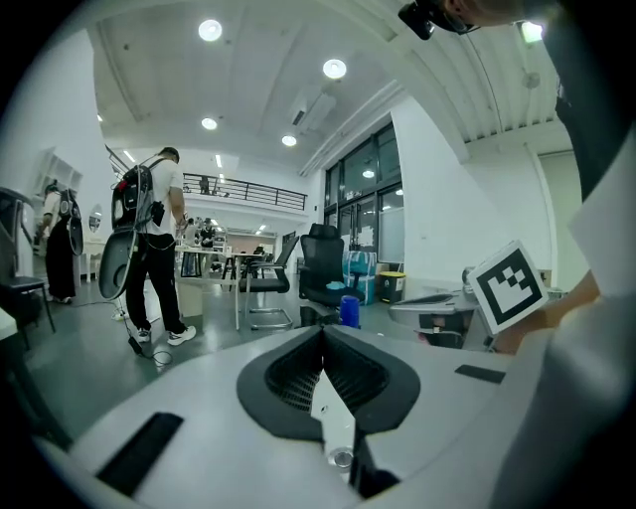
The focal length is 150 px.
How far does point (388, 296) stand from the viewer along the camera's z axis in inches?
93.39

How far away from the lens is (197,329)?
1.06 meters

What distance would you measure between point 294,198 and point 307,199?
0.56m

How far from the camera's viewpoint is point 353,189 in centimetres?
440.8

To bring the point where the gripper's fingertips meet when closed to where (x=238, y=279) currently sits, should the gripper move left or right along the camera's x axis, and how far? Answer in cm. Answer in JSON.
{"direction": "left", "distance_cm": 77.6}

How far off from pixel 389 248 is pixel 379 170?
2.08 metres

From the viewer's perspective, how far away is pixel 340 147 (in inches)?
170.35

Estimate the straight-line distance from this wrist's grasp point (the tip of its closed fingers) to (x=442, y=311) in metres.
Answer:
0.13

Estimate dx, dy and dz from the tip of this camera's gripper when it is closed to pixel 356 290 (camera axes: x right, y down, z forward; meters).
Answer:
(0.344, 0.313, 1.239)

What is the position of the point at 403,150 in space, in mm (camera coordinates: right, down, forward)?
(1758, -2081, 2498)

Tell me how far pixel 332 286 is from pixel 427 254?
186.2 centimetres

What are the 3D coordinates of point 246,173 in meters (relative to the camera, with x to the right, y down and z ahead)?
(-2.871, -3.139, 5.294)

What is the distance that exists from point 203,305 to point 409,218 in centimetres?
355.2

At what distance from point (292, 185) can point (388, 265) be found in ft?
16.89

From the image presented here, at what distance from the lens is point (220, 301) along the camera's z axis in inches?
74.61

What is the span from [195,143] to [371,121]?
6.26 m

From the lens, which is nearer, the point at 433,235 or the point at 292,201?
the point at 433,235

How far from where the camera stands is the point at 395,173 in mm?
3151

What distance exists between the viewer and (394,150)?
10.349ft

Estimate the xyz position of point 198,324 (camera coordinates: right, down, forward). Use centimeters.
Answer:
(-117.8, 71.8, 115.1)

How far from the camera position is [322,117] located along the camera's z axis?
3.66m

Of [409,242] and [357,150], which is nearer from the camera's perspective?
[409,242]

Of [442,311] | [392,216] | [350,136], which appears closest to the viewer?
[442,311]

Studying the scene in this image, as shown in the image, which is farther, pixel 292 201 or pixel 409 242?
pixel 292 201

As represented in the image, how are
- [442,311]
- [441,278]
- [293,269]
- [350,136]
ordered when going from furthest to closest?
[293,269] → [350,136] → [441,278] → [442,311]

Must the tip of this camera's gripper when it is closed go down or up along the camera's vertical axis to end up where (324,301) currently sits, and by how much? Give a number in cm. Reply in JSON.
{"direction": "down", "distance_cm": 32.5}

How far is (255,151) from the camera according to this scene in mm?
5202
